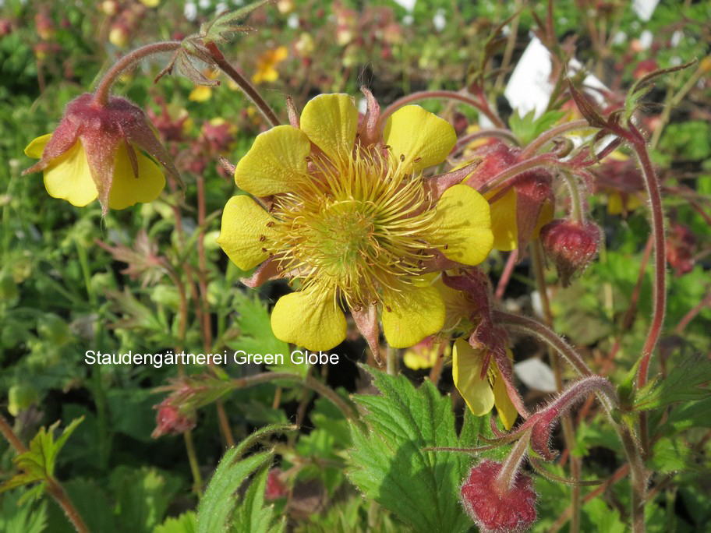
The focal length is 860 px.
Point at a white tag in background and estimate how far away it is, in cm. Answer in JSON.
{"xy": [531, 80], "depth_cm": 25.4}
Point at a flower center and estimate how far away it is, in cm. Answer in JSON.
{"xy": [354, 227], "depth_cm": 12.0}
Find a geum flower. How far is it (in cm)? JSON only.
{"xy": [353, 222], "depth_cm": 12.1}
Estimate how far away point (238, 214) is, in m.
0.12
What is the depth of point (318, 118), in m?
0.11
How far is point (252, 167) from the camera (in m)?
0.11
